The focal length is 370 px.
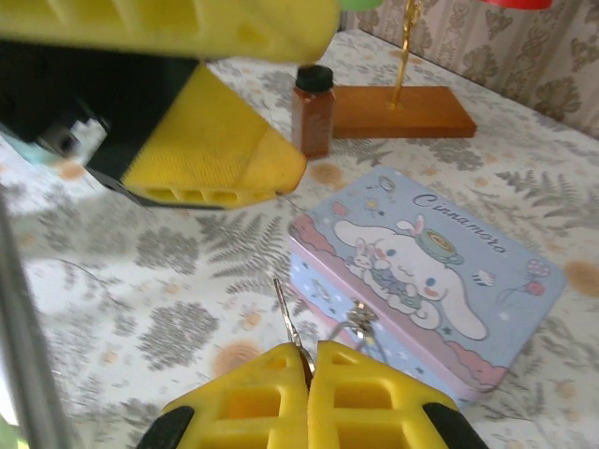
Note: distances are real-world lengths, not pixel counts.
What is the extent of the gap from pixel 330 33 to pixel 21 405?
32.2cm

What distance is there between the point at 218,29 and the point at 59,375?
307 millimetres

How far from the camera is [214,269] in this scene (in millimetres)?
344

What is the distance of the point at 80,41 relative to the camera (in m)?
0.064

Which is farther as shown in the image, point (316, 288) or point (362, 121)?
point (362, 121)

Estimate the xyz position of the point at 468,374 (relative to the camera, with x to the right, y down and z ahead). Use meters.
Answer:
(0.096, 0.087, 0.209)

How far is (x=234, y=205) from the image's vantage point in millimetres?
138

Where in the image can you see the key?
[284,313]

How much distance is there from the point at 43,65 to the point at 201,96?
0.160 ft

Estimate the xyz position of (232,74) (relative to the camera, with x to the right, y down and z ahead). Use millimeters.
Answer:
(-119, -256, 621)

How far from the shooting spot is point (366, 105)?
21.02 inches

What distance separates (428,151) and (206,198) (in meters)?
0.420

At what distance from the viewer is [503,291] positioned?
0.816ft

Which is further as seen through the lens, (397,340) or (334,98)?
(334,98)

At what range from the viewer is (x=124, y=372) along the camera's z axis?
0.901ft

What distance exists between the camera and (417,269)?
26.0 cm

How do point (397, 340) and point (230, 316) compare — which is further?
point (230, 316)

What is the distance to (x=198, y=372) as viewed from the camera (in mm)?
278
